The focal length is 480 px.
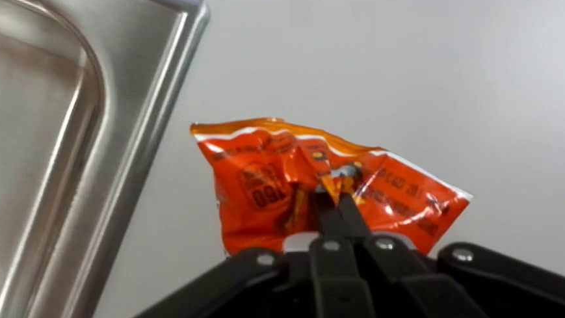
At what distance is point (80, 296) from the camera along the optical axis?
0.25 meters

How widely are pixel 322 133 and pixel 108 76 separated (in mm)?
130

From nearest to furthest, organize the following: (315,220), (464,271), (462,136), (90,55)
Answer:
1. (464,271)
2. (315,220)
3. (90,55)
4. (462,136)

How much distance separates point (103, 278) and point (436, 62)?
221mm

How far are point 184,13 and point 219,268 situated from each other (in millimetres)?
171

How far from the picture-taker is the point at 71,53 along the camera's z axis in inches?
9.67

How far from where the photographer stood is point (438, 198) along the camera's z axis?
170mm

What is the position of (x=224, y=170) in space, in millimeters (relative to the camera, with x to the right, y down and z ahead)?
(-21, 4, 167)

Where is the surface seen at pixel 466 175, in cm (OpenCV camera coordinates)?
(10.6, 1.0, 28.5)

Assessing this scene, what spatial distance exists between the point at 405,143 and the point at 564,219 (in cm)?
11.0

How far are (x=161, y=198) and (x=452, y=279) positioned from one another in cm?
17.8

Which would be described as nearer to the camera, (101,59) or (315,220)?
(315,220)

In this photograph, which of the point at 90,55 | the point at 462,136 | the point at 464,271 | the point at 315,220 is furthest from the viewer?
the point at 462,136

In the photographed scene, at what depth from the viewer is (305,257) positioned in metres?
0.13

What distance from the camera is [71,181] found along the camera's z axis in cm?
25.1

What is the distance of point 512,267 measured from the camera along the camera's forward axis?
0.389ft

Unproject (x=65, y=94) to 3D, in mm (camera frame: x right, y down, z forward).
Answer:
(-116, -34, 248)

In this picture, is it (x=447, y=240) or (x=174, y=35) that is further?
(x=447, y=240)

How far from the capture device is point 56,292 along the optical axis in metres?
0.25

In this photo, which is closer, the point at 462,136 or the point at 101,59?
the point at 101,59

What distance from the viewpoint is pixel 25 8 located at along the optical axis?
0.24 m

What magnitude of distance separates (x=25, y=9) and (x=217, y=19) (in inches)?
3.89

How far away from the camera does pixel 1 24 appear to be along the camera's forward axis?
0.24 m
